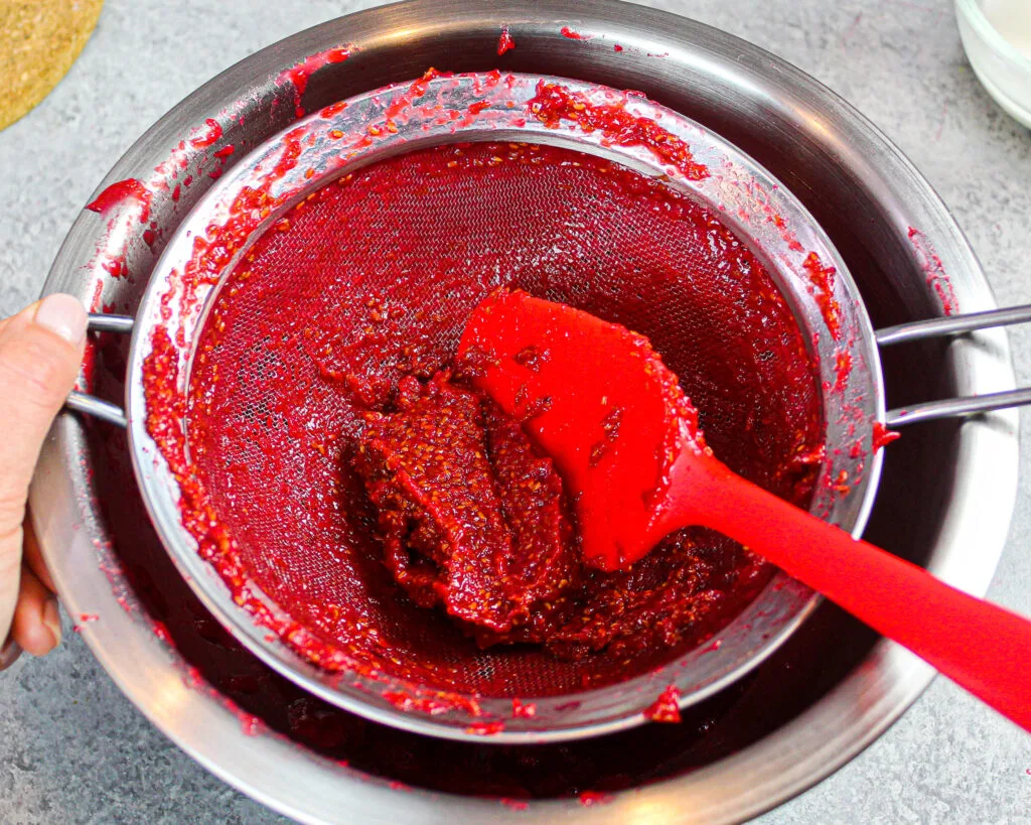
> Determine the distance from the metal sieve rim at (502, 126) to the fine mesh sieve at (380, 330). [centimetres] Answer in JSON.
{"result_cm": 7.0}
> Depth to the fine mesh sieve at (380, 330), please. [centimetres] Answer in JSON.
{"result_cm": 39.8}
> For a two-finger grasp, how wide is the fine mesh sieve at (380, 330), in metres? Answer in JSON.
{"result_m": 0.202}
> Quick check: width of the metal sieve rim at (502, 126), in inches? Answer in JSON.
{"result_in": 7.6}
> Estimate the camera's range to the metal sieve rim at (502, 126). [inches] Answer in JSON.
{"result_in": 14.8}
